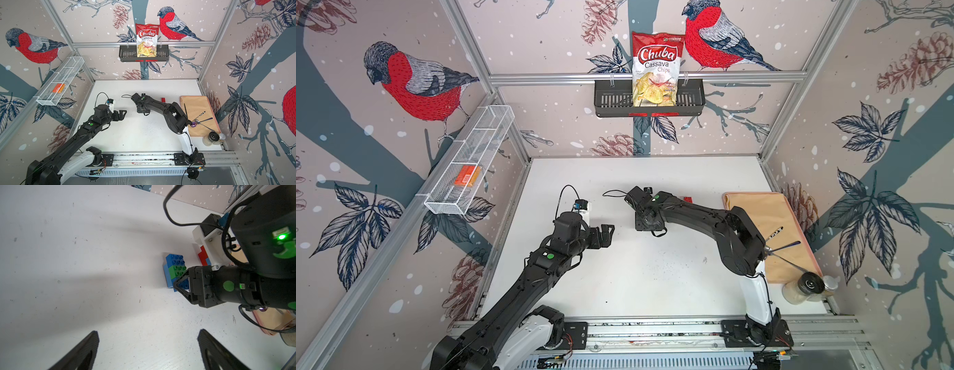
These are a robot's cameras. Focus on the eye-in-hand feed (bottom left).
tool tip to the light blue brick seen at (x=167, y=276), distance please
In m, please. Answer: That's about 0.211 metres.
